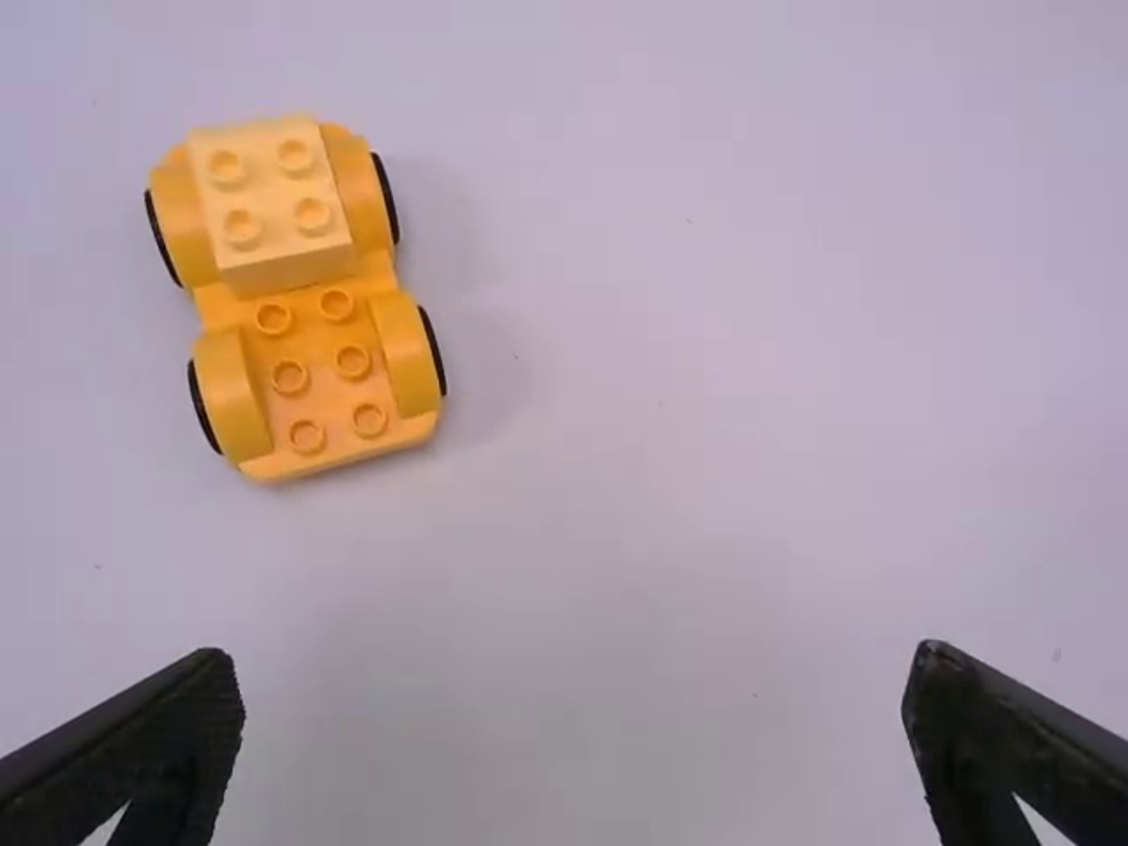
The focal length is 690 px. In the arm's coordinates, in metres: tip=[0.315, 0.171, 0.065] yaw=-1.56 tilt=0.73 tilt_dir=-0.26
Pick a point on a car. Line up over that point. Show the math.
Car: pixel (319, 378)
Going straight down, the gripper lands at: (487, 645)
Gap right in the picture ≈ -0.046 m
Gap up in the picture ≈ 0.068 m
Picture right, in the arm's axes = (cos(yaw), sin(yaw)) = (cos(-1.56), sin(-1.56)) = (0.011, -1.000)
Picture up, in the arm's axes = (-sin(yaw), cos(yaw)) = (1.000, 0.011)
Move = gap right * picture right + gap up * picture up = -0.046 * (0.011, -1.000) + 0.068 * (1.000, 0.011) = (0.067, 0.047) m
New position = tip + move = (0.315, 0.171) + (0.067, 0.047) = (0.382, 0.218) m
Distance to move = sqrt(0.067^2 + 0.047^2) = 0.082 m
Lined up before moving (within 0.02 m)? 0.082 >= 0.02, so no
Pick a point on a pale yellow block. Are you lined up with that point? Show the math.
Pale yellow block: pixel (270, 198)
Going straight down, the gripper lands at: (487, 645)
Gap right in the picture ≈ -0.059 m
Gap up in the picture ≈ 0.106 m
Picture right, in the arm's axes = (cos(yaw), sin(yaw)) = (cos(-1.56), sin(-1.56)) = (0.011, -1.000)
Picture up, in the arm's axes = (-sin(yaw), cos(yaw)) = (1.000, 0.011)
Move = gap right * picture right + gap up * picture up = -0.059 * (0.011, -1.000) + 0.106 * (1.000, 0.011) = (0.105, 0.060) m
New position = tip + move = (0.315, 0.171) + (0.105, 0.060) = (0.420, 0.231) m
Distance to move = sqrt(0.105^2 + 0.060^2) = 0.121 m
Lined up (within 0.02 m)? 0.121 >= 0.02, so no
